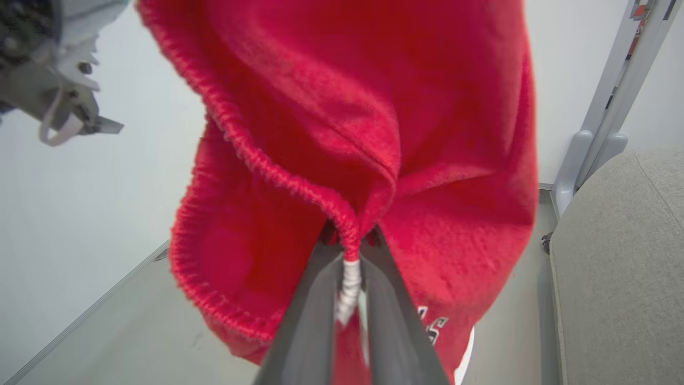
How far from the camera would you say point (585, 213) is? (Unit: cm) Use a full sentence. The estimated depth of point (585, 213) from the camera is 37.9 cm.
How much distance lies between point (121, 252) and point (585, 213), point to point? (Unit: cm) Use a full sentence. The direct distance between point (121, 252) and point (585, 213) works out to 93.7 cm.
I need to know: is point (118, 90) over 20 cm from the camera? Yes
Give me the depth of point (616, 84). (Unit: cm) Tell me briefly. The camera sees point (616, 84) at a depth of 51.1 cm.
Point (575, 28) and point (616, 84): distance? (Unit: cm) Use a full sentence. A string stretched from point (575, 28) to point (616, 84) would measure 14.9 cm.
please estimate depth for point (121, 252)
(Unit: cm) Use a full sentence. The distance between the camera and point (121, 252) comes out to 62.0 cm.
